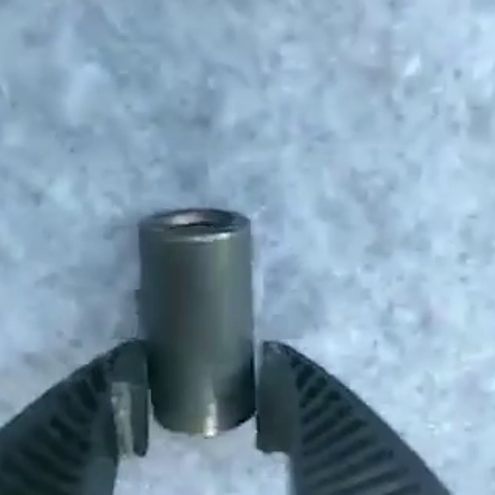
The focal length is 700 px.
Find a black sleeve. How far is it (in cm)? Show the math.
Location: (195, 318)
Edges: (193, 209), (199, 433)
Size in pixels = sqrt((199 - 193)**2 + (433 - 209)**2) = 224 px
Real size ~ 3.7 cm
Distance from the camera = focal length * real size / size in pixels = 700 * 3.7 / 224 = 11.6 cm
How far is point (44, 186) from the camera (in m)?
0.122
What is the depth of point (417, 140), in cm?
12.5
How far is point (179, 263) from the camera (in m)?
0.106
